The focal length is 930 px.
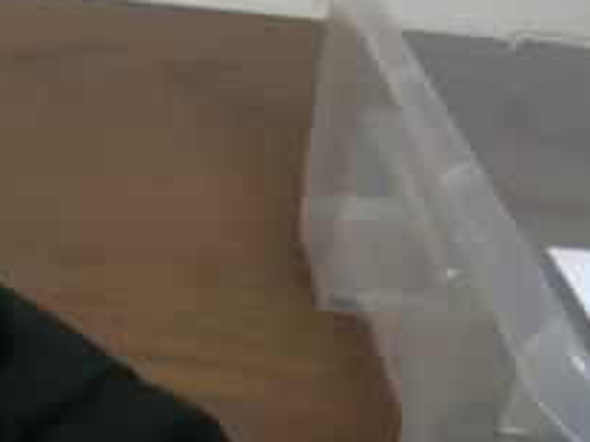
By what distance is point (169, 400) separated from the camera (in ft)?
0.85

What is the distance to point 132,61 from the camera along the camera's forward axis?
0.53 m

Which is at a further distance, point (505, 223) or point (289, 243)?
point (289, 243)

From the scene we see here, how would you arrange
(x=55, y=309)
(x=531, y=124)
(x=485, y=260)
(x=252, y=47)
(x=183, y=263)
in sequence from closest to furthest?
(x=485, y=260)
(x=55, y=309)
(x=183, y=263)
(x=531, y=124)
(x=252, y=47)

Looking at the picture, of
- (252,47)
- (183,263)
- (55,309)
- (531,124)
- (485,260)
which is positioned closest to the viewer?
(485,260)

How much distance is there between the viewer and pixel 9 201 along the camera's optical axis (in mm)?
400

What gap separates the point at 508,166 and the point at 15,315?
0.849ft

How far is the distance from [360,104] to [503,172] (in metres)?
0.17

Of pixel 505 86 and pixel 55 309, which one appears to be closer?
pixel 55 309

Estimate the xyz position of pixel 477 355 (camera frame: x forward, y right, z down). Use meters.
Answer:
(0.220, 0.040, 0.030)

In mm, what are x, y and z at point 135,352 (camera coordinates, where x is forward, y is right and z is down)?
(345, -60, 48)

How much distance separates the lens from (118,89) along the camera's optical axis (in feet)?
1.63

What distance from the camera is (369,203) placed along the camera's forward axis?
33.0 cm

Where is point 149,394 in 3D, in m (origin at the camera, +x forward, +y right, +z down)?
(0.262, -0.041, 0.049)

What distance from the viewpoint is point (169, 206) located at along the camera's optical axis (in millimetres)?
422

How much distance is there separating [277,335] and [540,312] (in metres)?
0.19

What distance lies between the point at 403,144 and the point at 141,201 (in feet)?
0.63

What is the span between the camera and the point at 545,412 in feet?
0.58

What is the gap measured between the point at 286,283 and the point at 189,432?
153mm

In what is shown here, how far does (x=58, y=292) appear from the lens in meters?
0.36

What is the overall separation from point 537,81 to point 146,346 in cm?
21.4

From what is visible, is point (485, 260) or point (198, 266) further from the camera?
point (198, 266)

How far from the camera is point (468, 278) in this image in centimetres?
21.2
